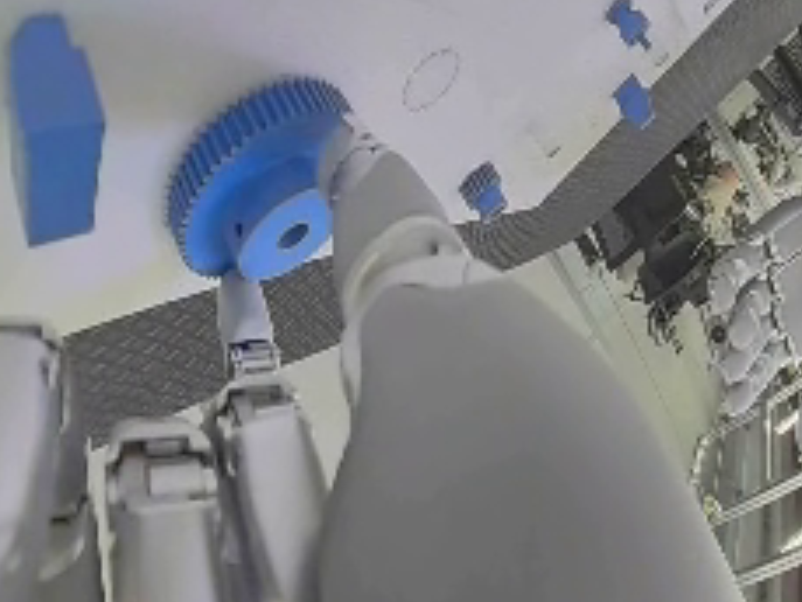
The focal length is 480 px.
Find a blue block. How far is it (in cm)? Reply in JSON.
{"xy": [54, 96], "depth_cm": 5.7}
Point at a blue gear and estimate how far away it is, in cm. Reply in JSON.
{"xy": [246, 194], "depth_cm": 12.1}
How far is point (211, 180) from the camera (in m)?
0.110
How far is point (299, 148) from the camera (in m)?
0.121
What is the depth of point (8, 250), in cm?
10.0
